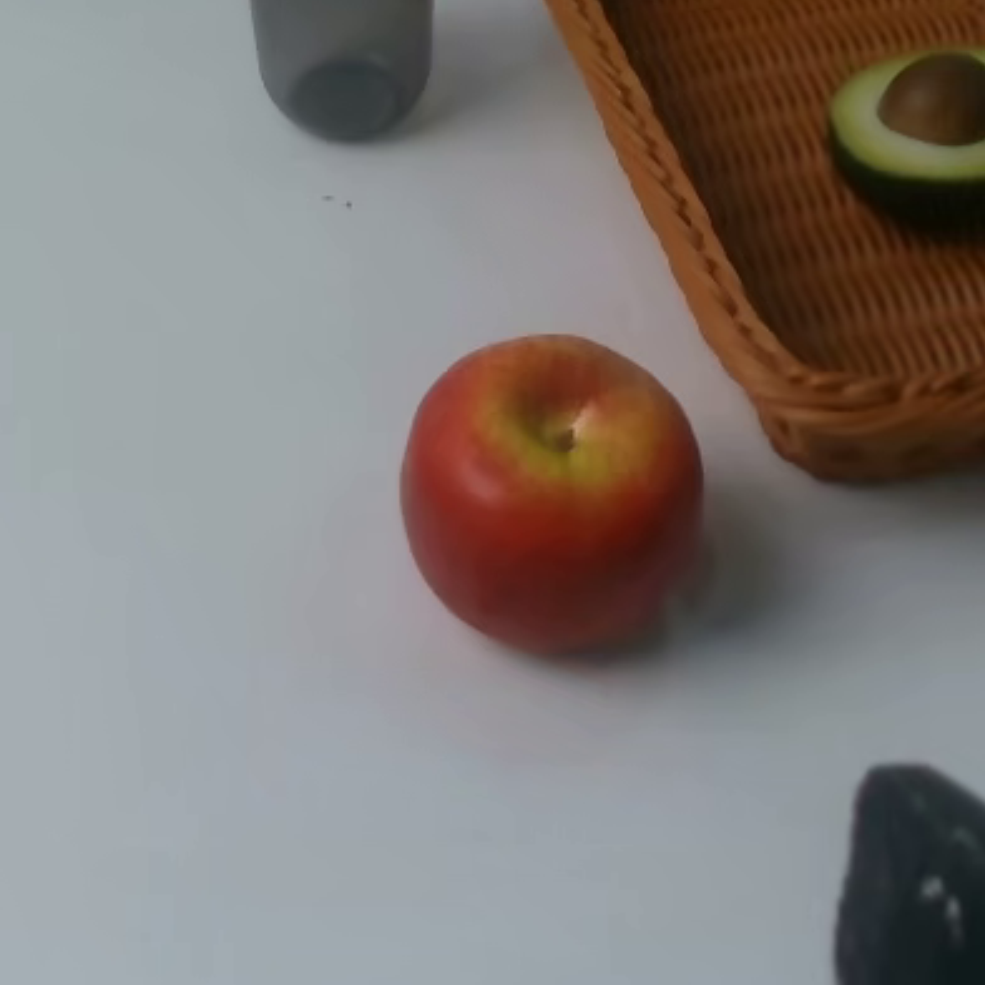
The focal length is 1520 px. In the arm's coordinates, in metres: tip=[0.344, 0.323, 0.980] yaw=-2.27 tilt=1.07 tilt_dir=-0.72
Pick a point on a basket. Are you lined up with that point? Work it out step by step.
Basket: pixel (915, 440)
Going straight down, the gripper lands: below the image
Gap right in the image ≈ 0.174 m
Gap up in the image ≈ 0.211 m
Image right, in the arm's axes = (cos(yaw), sin(yaw)) = (cos(-2.27), sin(-2.27)) = (-0.644, -0.765)
Image up, in the arm's axes = (-sin(yaw), cos(yaw)) = (0.765, -0.644)
Move = gap right × image right + gap up × image up = 0.174 × (-0.644, -0.765) + 0.211 × (0.765, -0.644) = (0.049, -0.269) m
Target = tip + move = (0.344, 0.323) + (0.049, -0.269) = (0.393, 0.054) m
Length of the move = √(0.049² + (-0.269)²) = 0.273 m
Lined up (within 0.02 m)? 0.273 ≥ 0.02, so no
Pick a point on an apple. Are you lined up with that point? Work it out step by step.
Apple: pixel (551, 493)
Going straight down, the gripper lands: below the image
Gap right in the image ≈ 0.070 m
Gap up in the image ≈ 0.181 m
Image right, in the arm's axes = (cos(yaw), sin(yaw)) = (cos(-2.27), sin(-2.27)) = (-0.644, -0.765)
Image up, in the arm's axes = (-sin(yaw), cos(yaw)) = (0.765, -0.644)
Move = gap right × image right + gap up × image up = 0.070 × (-0.644, -0.765) + 0.181 × (0.765, -0.644) = (0.093, -0.170) m
Target = tip + move = (0.344, 0.323) + (0.093, -0.170) = (0.437, 0.153) m
Length of the move = √(0.093² + (-0.170)²) = 0.194 m
Lined up (within 0.02 m)? 0.194 ≥ 0.02, so no
